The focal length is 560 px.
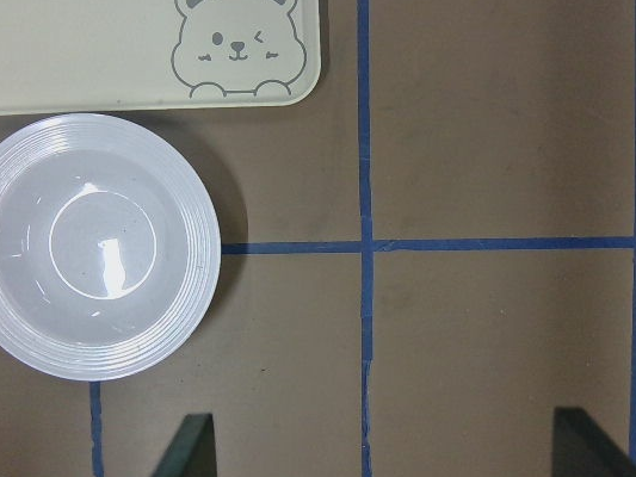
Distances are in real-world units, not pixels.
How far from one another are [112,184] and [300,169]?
0.16 metres

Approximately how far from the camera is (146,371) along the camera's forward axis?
1.676 ft

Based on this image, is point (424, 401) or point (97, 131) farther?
point (424, 401)

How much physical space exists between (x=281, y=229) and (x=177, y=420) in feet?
0.65

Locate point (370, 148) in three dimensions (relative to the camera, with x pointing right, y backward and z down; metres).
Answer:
(0.046, -0.482, -0.079)

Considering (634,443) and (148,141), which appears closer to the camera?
(148,141)

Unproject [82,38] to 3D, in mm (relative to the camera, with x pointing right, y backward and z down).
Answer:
(-204, -485, -174)

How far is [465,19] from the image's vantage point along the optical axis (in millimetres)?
468

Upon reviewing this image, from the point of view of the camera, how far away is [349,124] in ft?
1.58

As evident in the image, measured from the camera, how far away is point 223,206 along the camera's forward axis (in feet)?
1.62

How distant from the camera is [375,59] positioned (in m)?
0.47

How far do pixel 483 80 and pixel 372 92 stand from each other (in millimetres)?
96

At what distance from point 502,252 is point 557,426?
35.8cm

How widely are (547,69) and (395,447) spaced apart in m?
0.36

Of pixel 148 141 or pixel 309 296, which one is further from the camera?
pixel 309 296

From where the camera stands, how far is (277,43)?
1.563ft

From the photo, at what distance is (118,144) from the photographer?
464mm

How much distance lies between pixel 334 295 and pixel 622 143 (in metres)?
0.28

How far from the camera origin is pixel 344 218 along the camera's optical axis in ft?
1.60

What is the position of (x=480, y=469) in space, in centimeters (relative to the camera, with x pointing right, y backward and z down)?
(14.6, -50.1, 20.8)

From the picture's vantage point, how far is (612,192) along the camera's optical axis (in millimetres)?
473
